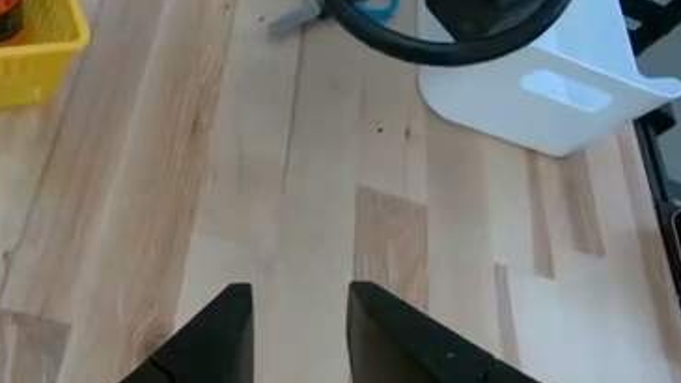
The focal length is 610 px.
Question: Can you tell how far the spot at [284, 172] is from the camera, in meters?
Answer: 0.336 m

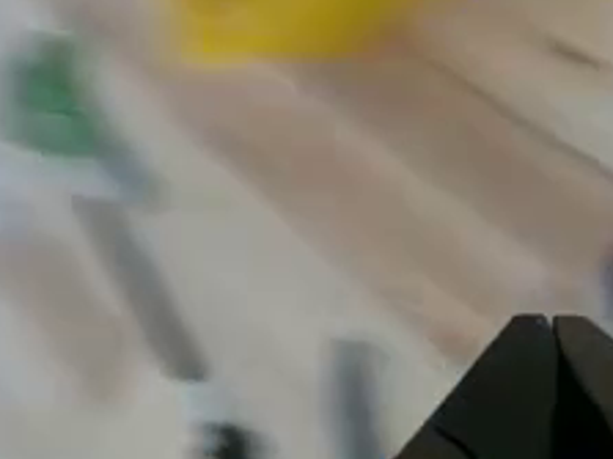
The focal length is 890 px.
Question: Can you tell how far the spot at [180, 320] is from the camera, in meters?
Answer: 0.376 m

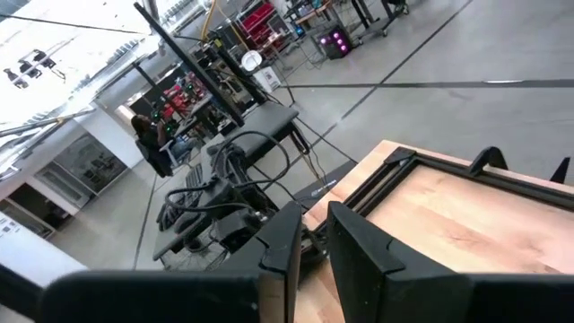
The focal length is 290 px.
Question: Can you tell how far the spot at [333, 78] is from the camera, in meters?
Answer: 4.280 m

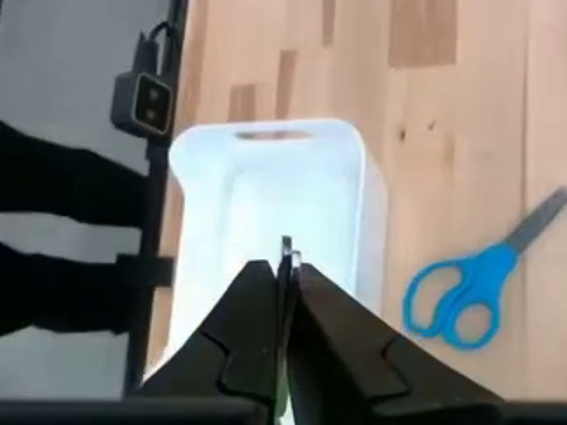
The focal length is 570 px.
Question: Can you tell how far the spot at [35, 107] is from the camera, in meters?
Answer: 1.785 m

